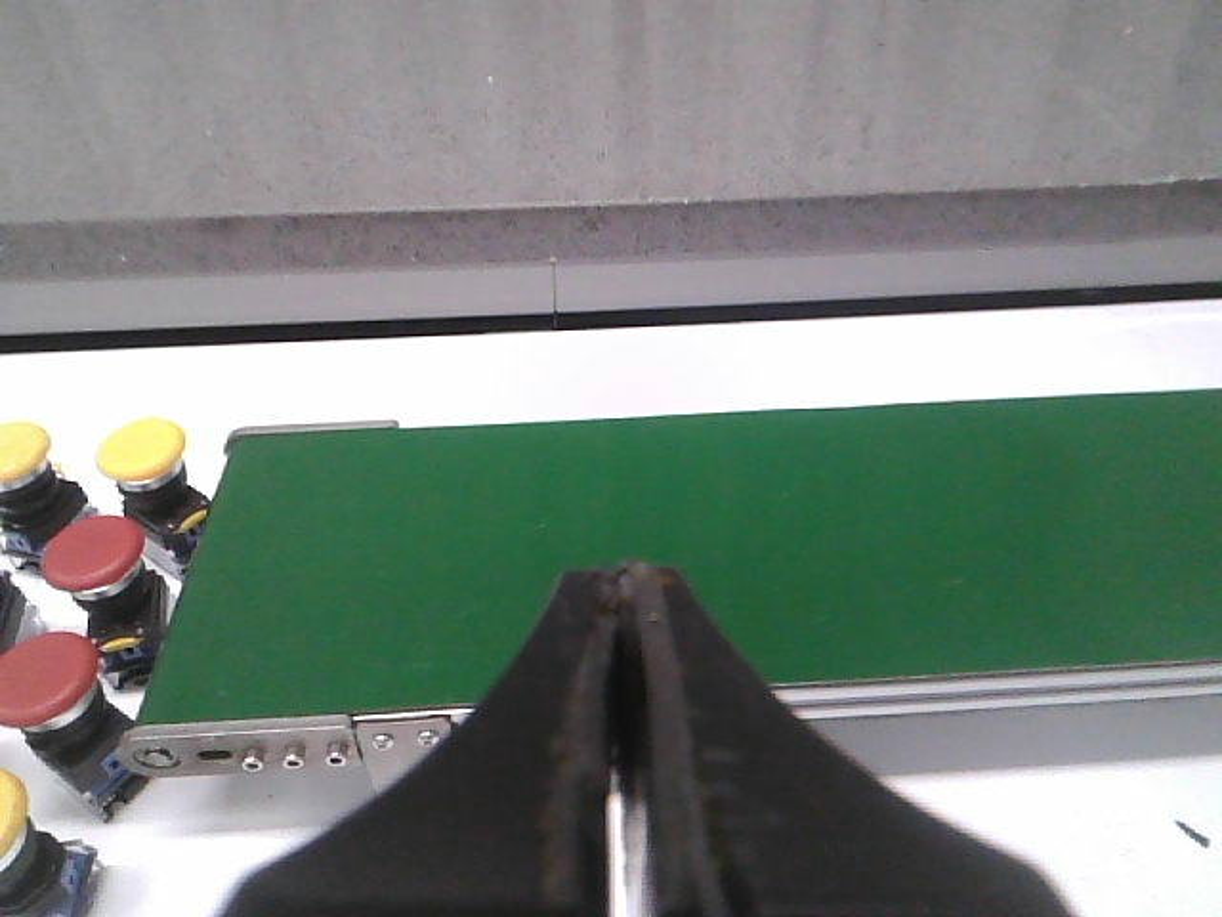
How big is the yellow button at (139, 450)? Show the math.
Real size ≈ 3.8 cm
Endpoints: (98, 450), (182, 450)
Size in the image = 182 - 98 = 84 px
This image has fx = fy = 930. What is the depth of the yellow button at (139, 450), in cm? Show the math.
Distance from the camera = focal length · real size / size in the image = 930 · 3.8 / 84 = 42.1 cm
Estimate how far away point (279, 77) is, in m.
0.69
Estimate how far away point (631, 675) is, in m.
0.11
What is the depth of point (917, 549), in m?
0.38
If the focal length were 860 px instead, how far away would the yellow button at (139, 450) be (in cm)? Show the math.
Distance from the camera = focal length · real size / size in the image = 860 · 3.8 / 84 = 38.9 cm
